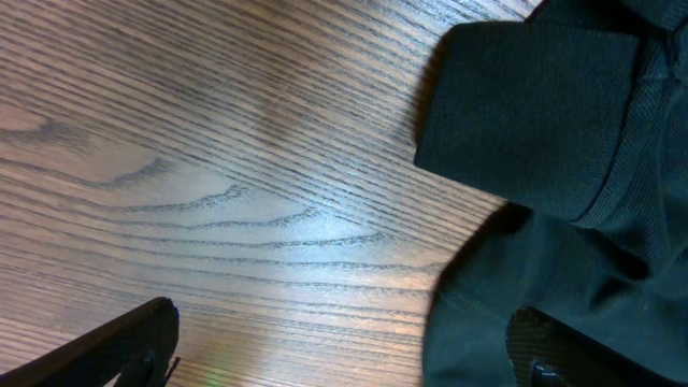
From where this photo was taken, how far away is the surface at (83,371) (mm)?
62 millimetres.
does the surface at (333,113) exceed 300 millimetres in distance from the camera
No.
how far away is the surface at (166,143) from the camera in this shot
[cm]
13.1 centimetres.
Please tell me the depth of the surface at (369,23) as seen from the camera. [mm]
111 millimetres.
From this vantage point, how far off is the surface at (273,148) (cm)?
13.2 centimetres.
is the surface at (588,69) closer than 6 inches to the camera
Yes.
